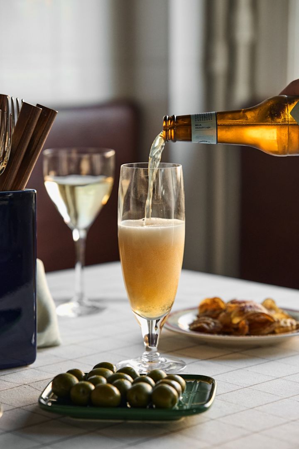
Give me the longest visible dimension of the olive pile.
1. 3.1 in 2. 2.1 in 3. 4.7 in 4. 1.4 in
3.
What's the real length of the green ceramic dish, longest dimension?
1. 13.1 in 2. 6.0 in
2.
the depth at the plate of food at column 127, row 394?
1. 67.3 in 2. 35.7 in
2.
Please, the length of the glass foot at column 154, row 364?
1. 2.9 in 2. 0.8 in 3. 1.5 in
1.
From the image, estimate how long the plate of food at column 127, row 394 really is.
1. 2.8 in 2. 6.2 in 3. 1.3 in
2.
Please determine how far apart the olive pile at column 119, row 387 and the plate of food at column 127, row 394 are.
0.5 in.
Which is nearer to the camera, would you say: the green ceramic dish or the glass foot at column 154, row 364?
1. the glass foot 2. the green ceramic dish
2.
